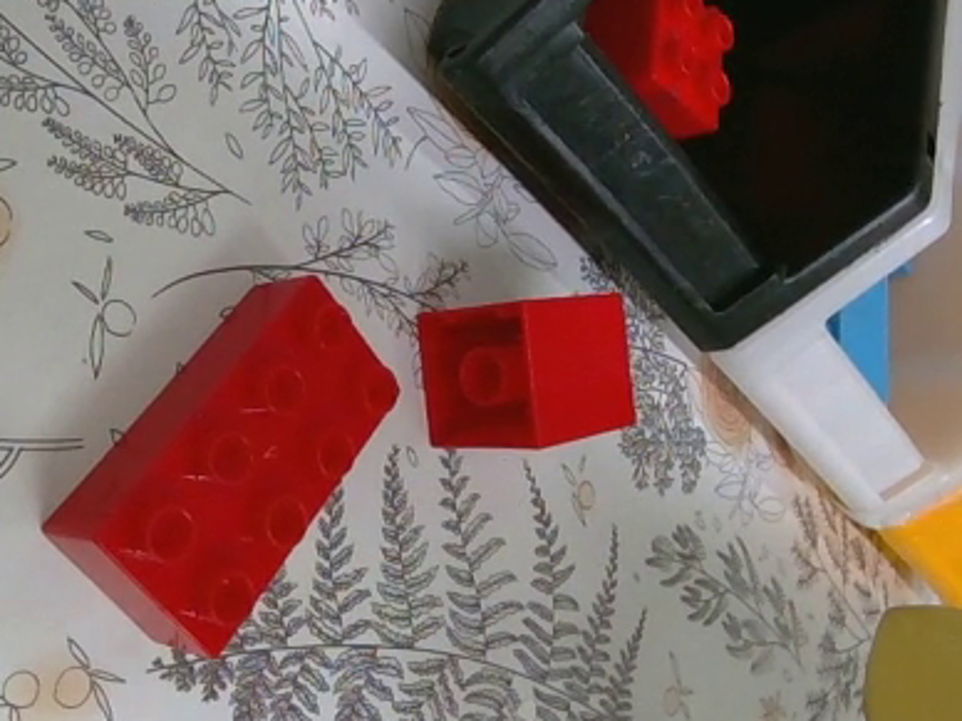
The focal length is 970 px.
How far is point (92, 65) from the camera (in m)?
0.18
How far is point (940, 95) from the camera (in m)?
0.26
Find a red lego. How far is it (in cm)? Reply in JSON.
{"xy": [189, 519], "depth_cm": 15.2}
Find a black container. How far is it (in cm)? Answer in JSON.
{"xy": [799, 164], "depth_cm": 26.3}
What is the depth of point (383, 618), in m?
0.21
